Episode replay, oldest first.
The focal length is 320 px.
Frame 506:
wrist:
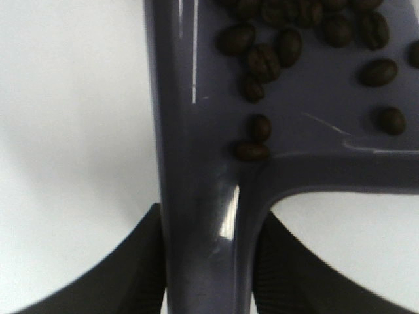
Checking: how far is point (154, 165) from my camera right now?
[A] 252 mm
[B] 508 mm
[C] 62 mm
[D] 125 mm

[D] 125 mm

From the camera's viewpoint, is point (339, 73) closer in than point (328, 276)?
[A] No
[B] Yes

[A] No

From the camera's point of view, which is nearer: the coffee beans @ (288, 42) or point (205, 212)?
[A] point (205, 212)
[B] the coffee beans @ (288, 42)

[B] the coffee beans @ (288, 42)

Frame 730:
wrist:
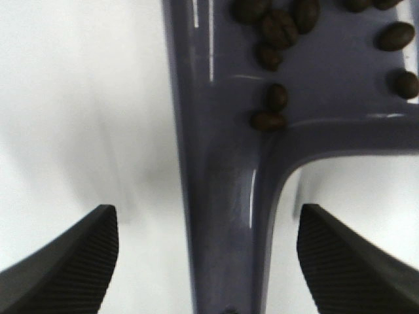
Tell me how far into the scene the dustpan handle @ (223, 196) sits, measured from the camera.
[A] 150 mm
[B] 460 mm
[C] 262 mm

[A] 150 mm

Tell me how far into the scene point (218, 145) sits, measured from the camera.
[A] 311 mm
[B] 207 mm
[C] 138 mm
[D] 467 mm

[C] 138 mm

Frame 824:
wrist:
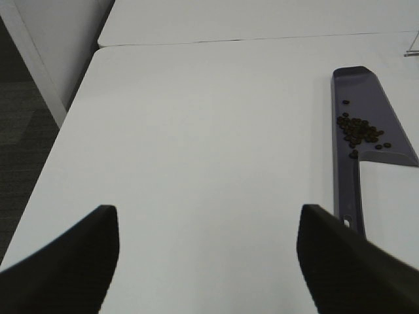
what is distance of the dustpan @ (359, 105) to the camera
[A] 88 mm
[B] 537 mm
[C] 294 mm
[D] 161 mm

[B] 537 mm

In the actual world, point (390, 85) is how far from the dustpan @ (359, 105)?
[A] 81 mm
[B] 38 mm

[A] 81 mm

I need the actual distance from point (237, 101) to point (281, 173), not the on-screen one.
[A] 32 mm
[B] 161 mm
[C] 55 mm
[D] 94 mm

[B] 161 mm

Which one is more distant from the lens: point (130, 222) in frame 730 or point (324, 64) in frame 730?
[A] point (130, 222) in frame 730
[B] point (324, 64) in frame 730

[A] point (130, 222) in frame 730

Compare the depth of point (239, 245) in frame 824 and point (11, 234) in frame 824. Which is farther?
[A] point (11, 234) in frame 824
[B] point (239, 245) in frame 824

[A] point (11, 234) in frame 824

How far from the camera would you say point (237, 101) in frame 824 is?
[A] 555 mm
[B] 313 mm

[A] 555 mm

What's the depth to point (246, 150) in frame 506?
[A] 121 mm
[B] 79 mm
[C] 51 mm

[A] 121 mm

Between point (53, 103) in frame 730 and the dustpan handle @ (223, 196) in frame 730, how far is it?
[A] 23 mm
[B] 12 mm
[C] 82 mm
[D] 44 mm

[C] 82 mm

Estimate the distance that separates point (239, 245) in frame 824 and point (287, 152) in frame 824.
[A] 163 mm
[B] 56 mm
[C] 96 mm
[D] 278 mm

[A] 163 mm

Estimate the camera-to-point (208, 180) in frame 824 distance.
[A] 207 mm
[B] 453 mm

[B] 453 mm

